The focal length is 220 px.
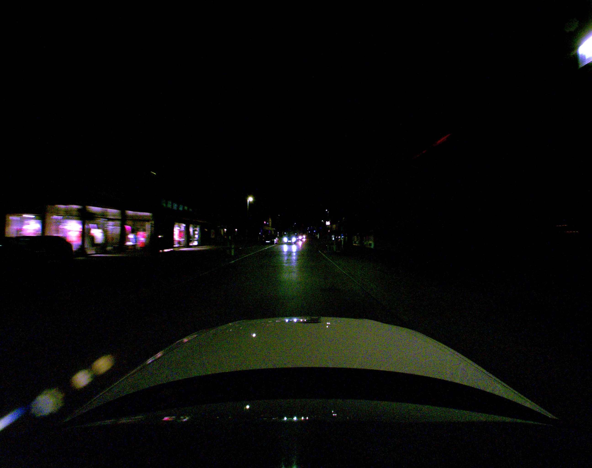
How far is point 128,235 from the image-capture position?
56.1 ft

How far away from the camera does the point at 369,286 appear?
6471mm

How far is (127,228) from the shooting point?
57.0 feet

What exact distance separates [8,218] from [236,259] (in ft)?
50.3

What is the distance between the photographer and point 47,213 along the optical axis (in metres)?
14.2

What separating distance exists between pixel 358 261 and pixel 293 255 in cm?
608

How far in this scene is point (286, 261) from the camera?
12624 millimetres

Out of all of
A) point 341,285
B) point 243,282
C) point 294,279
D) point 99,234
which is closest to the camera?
point 341,285

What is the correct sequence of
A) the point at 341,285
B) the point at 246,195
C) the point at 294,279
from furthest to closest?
the point at 246,195 → the point at 294,279 → the point at 341,285

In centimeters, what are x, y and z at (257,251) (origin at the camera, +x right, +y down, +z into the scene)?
(-394, 167, 2039)

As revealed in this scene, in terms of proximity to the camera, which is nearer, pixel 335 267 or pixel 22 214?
pixel 335 267

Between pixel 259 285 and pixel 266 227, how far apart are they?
4247 cm

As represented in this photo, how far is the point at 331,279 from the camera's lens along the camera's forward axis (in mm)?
7560

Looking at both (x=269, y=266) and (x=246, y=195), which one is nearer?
(x=269, y=266)

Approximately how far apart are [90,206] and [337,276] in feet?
54.6

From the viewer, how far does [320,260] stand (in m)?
13.3

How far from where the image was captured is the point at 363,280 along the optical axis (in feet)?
23.5

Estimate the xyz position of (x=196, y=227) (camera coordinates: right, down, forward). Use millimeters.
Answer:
(-11310, -572, 24301)

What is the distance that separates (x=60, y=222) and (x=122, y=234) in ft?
10.9

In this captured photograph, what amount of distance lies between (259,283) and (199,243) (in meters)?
20.2

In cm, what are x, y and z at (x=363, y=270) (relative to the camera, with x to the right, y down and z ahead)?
(257, 153, 900)

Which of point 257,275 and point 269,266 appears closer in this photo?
point 257,275

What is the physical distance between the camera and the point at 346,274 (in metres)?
8.53
